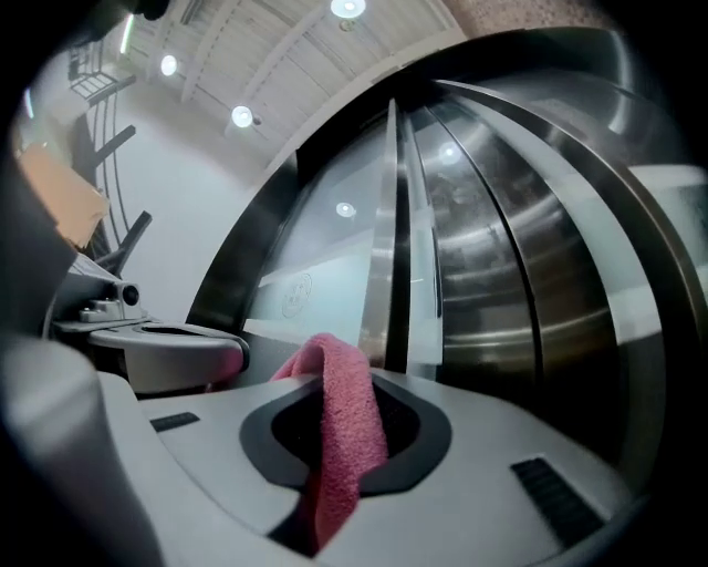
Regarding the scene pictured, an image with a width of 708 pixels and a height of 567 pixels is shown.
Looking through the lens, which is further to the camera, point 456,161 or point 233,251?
point 233,251

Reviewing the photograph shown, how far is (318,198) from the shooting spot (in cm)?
73.0

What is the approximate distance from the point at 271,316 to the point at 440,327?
1.590 feet

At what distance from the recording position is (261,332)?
1.630ft

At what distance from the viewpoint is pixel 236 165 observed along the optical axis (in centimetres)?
386.5

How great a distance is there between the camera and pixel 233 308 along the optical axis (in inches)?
27.12

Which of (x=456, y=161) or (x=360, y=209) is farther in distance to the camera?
(x=360, y=209)

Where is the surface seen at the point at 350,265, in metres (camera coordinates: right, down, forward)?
(-0.005, -0.033, 0.349)

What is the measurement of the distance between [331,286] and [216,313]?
63.9 centimetres

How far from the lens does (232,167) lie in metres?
3.799

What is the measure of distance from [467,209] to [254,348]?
0.643 m

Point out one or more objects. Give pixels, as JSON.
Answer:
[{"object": "handle", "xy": [388, 244]}, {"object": "cloth", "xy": [342, 432]}]

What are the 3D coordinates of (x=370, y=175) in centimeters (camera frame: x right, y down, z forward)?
(6.0, -35.6, 50.9)

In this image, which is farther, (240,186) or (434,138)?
(240,186)

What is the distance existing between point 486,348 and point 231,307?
886mm

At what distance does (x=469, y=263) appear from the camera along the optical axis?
176 millimetres

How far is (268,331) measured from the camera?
1.532 feet

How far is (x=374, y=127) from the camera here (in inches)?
32.84
